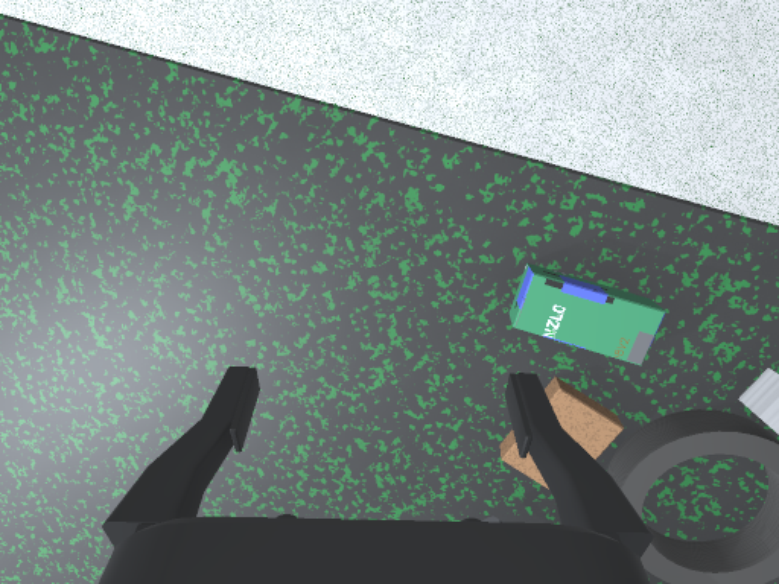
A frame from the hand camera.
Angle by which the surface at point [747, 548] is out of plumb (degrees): 0
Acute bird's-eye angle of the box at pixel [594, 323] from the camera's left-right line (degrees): 15
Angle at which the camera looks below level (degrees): 73
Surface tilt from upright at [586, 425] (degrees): 90
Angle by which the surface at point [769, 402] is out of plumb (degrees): 0
